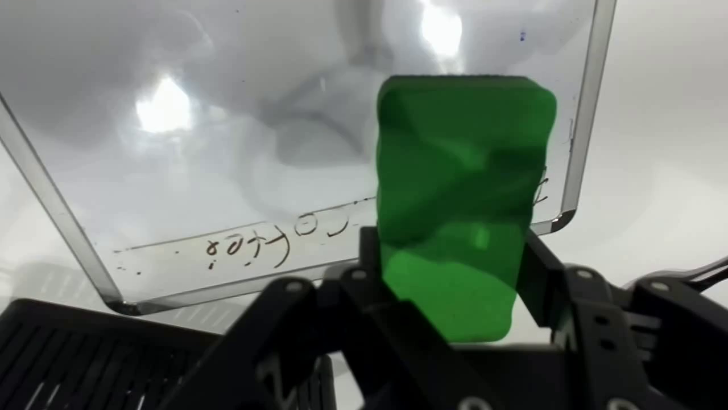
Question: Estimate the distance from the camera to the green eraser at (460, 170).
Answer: 0.141 m

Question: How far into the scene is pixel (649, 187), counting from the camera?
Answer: 0.336 m

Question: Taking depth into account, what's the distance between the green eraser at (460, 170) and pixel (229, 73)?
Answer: 0.163 m

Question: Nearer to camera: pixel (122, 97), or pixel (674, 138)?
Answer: pixel (122, 97)

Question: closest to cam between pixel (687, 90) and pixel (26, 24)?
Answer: pixel (26, 24)

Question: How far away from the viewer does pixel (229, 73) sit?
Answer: 0.241 m

